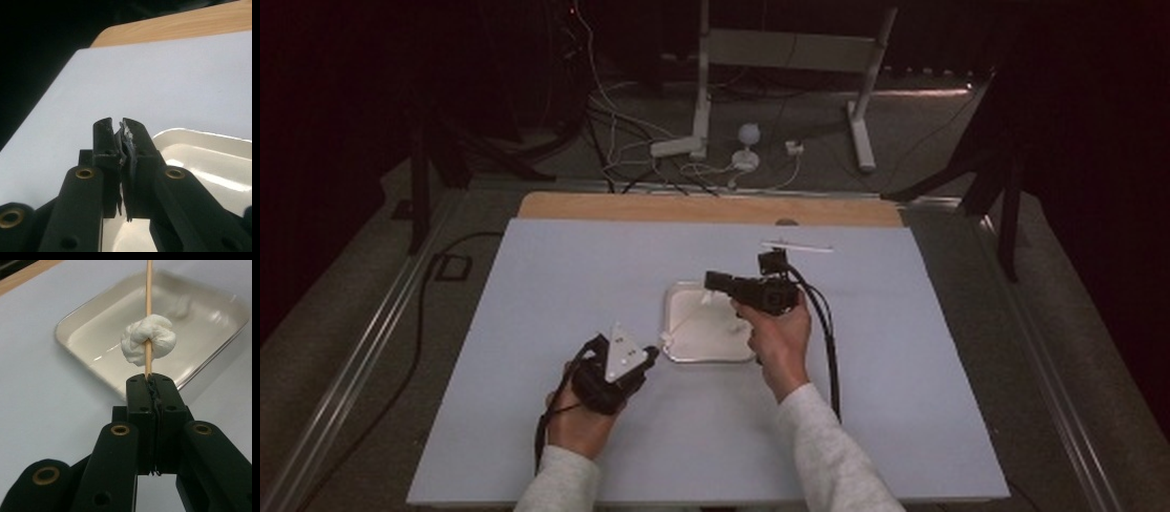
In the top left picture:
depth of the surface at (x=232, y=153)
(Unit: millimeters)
Close to 213 millimeters.
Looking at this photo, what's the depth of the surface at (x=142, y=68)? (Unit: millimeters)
It's 356 millimeters away.
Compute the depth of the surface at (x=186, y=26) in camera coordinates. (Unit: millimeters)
About 392 millimeters from the camera.
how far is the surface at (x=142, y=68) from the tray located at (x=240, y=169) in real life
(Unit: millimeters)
209 millimeters or so.
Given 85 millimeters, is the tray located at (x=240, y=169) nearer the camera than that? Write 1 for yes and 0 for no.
0
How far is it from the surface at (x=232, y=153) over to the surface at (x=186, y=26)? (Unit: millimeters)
Close to 260 millimeters.
